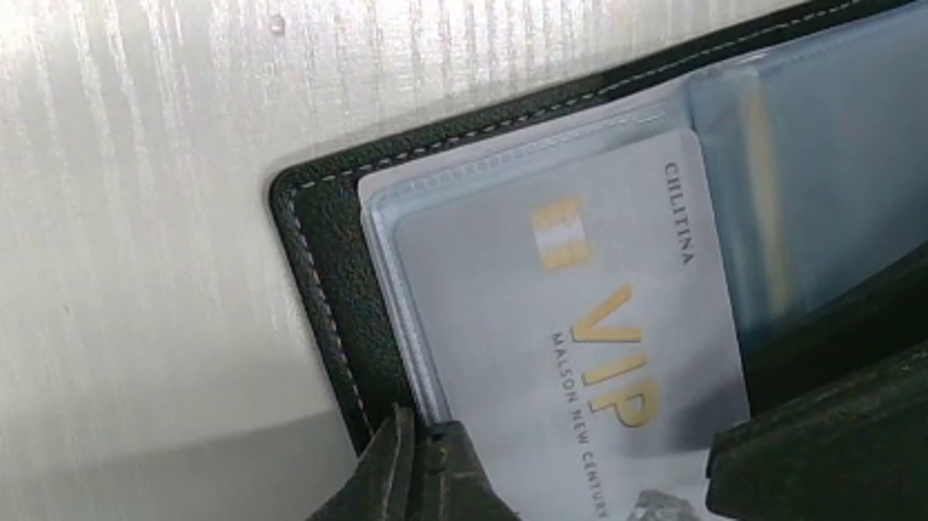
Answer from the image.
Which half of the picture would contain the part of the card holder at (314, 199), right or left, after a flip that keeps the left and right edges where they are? Left
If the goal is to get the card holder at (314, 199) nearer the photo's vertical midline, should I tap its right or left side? Left
